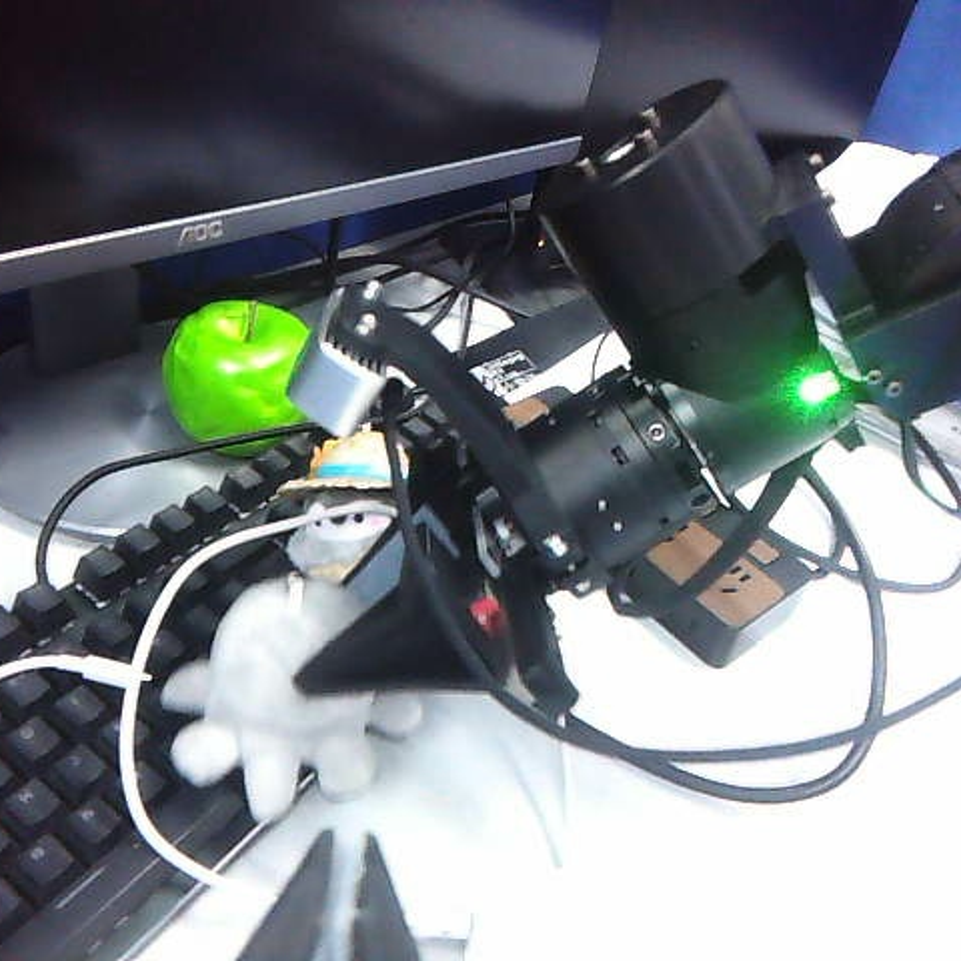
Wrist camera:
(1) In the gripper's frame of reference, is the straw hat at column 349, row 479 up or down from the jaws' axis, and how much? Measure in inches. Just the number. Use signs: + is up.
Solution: -3.9
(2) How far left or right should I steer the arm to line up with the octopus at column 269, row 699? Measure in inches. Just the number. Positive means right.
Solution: -2.0
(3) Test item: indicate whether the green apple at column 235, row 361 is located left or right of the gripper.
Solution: left
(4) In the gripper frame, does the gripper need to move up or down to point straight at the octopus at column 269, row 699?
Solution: down
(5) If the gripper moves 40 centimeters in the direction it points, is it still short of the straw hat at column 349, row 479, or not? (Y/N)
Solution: N
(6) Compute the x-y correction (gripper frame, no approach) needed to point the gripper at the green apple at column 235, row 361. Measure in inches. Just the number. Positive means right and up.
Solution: (-3.7, -3.5)
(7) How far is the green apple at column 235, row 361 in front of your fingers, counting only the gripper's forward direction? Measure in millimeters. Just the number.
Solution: 364
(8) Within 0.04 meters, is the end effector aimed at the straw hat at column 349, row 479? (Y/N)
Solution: N
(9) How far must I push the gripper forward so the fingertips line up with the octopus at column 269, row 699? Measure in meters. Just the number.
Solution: 0.175
